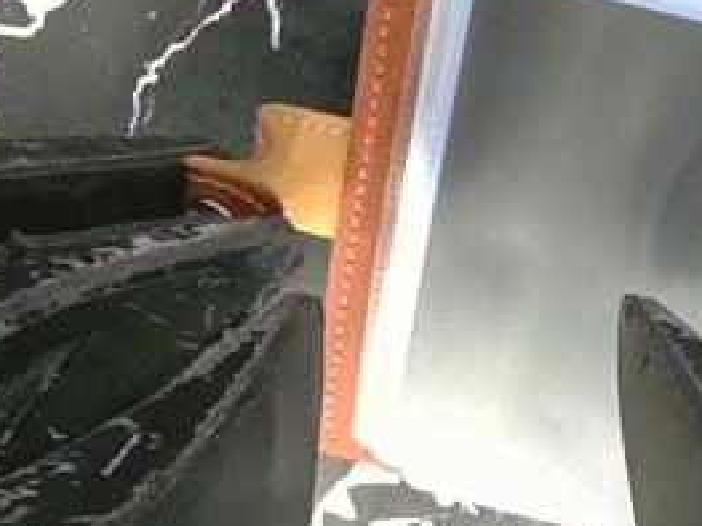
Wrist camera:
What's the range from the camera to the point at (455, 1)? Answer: 0.146m
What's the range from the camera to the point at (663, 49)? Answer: 0.139m
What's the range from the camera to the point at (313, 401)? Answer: 0.145m
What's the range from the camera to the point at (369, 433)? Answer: 0.180m
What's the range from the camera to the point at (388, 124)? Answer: 0.160m
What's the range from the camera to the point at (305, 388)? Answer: 0.140m
